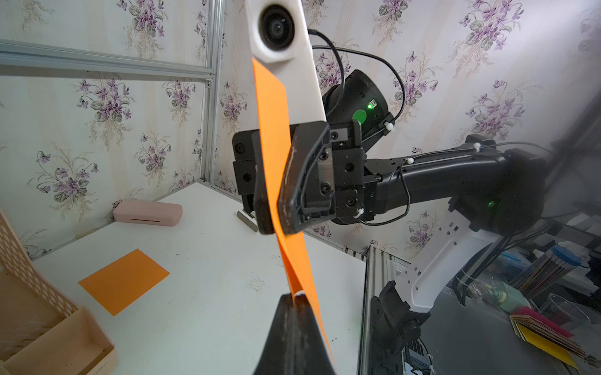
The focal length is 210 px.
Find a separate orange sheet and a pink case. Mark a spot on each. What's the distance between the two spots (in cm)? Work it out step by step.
Separate orange sheet: pixel (115, 285), depth ≈ 45.1 cm
Pink case: pixel (132, 211), depth ≈ 60.0 cm
Gap in the image plane ≈ 15.4 cm
Depth gap = 60.0 − 45.1 = 14.9 cm
Distance = √(gap in the image plane² + depth gap²) = √(15.4² + 14.9²) = 21.4 cm
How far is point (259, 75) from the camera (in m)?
0.075
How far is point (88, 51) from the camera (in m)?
0.451
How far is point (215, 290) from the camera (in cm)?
49.8
